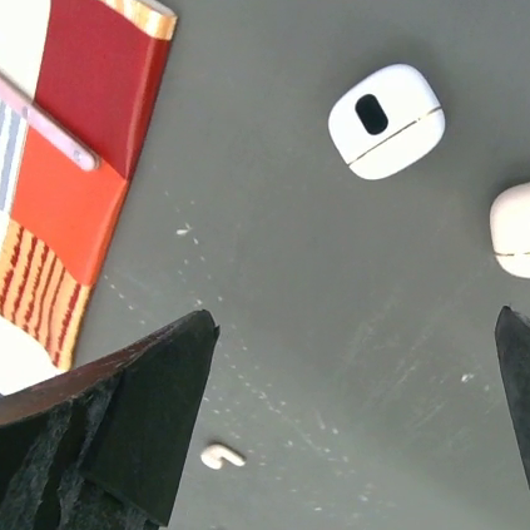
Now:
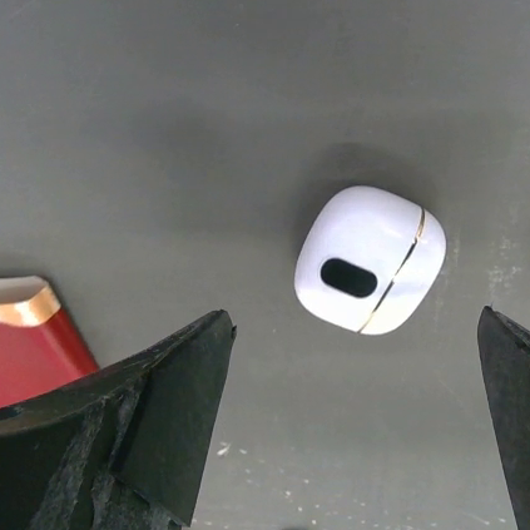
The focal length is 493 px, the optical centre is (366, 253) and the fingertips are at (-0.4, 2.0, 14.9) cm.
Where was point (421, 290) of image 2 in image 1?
[407, 155]
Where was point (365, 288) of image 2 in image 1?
[376, 127]
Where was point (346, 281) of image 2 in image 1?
[368, 114]
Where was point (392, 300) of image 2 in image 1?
[385, 150]
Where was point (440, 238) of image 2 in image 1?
[440, 128]
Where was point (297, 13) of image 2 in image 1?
out of view
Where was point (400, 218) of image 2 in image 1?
[425, 97]
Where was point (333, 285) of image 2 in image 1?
[358, 112]
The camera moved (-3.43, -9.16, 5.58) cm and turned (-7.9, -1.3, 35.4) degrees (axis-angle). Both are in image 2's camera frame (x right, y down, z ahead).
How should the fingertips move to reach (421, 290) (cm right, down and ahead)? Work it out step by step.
Match in image 1: (407, 155)
Lens distortion: small
Without the rotation = (407, 155) rotated by (7.9, 1.3, -35.4) degrees = (331, 77)
Shift in y = 77 - 290 = -213 px
Pixels from centre = 77 - 253 = -176 px
Depth = (focal length * move down - pixels from centre * move ahead) / shift = (493 * (-9.16) - (-176) * 5.58) / (-213) = (-4515.88 - (-982.08)) / (-213) = -3533.8 / (-213) = 16.6 cm
Right of the camera = (x - centre x) * depth / focal length = (421 - 366) * 16.6 / 493 = 1.9 cm
Down from the camera = (y - centre y) * depth / focal length = (290 - 253) * 16.6 / 493 = 1.2 cm
From the fingertips = (right, down, depth) - fingertips = (1.9, 1.2, 16.6) - (-0.4, 2.0, 14.9) = (2.3, -0.8, 1.7) cm
Is that point where the fingertips would close? no
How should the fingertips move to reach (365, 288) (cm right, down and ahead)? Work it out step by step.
Match in image 1: (376, 127)
Lens distortion: small
Without the rotation = (376, 127) rotated by (7.9, 1.3, -35.4) degrees = (288, 71)
Shift in y = 71 - 288 = -217 px
Pixels from centre = 71 - 253 = -182 px
Depth = (focal length * move down - pixels from centre * move ahead) / shift = (493 * (-9.16) - (-182) * 5.58) / (-217) = (-4515.88 - (-1015.56)) / (-217) = -3500.32 / (-217) = 16.1 cm
Right of the camera = (x - centre x) * depth / focal length = (365 - 366) * 16.1 / 493 = 0.0 cm
Down from the camera = (y - centre y) * depth / focal length = (288 - 253) * 16.1 / 493 = 1.1 cm
From the fingertips = (right, down, depth) - fingertips = (0.0, 1.1, 16.1) - (-0.4, 2.0, 14.9) = (0.4, -0.9, 1.2) cm
Is that point where the fingertips would close? maybe
